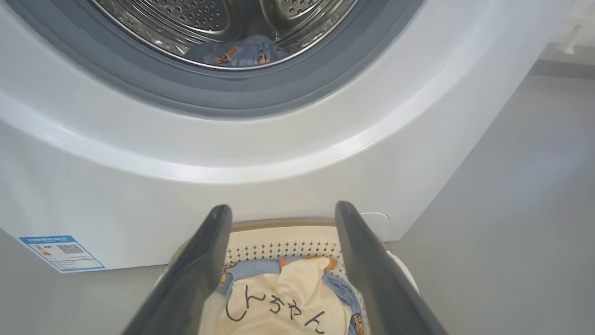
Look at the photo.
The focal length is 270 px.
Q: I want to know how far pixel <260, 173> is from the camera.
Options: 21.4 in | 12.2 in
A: 12.2 in
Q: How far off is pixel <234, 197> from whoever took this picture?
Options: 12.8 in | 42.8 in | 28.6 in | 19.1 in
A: 12.8 in
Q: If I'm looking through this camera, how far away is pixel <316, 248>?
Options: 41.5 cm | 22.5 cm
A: 41.5 cm
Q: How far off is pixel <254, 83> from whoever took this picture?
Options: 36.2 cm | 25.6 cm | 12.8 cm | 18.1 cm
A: 25.6 cm
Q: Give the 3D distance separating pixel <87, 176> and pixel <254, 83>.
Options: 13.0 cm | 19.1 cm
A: 19.1 cm
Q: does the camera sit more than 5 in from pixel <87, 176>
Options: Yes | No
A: Yes
